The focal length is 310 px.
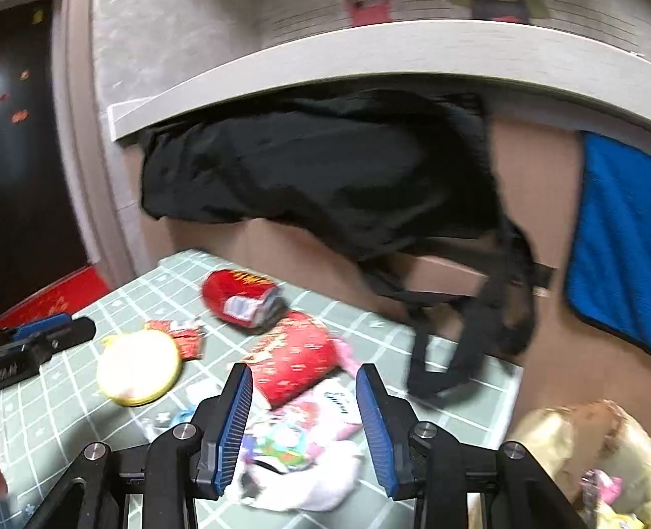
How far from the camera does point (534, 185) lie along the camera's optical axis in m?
0.222

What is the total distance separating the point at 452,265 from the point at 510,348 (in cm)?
10.6

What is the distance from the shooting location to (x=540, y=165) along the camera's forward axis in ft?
0.692

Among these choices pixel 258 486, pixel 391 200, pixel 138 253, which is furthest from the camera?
pixel 138 253

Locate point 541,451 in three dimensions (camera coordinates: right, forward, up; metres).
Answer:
(0.200, 0.190, -0.160)

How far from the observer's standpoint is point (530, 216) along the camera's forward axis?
0.770 feet

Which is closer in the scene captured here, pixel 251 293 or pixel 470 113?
pixel 470 113

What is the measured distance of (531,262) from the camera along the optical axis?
0.227 meters

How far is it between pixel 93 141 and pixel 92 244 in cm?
153.0

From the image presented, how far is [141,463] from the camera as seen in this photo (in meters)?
0.059

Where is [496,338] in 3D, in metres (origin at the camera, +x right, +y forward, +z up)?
(0.129, 0.201, -0.052)

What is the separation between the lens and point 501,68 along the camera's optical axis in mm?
181

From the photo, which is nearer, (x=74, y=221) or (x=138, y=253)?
(x=138, y=253)

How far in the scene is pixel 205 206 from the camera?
48.8 centimetres

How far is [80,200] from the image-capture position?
156.5 cm

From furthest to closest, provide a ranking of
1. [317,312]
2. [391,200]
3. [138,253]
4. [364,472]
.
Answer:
[138,253]
[317,312]
[391,200]
[364,472]

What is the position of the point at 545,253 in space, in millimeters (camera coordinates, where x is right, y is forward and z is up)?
(205, 236, 15)

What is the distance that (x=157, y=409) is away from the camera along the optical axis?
260 mm

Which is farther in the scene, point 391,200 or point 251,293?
point 251,293

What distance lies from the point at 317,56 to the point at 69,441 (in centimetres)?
48.3

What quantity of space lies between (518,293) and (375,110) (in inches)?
8.77

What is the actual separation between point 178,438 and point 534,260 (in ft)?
0.905

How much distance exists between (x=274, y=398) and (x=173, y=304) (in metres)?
0.273
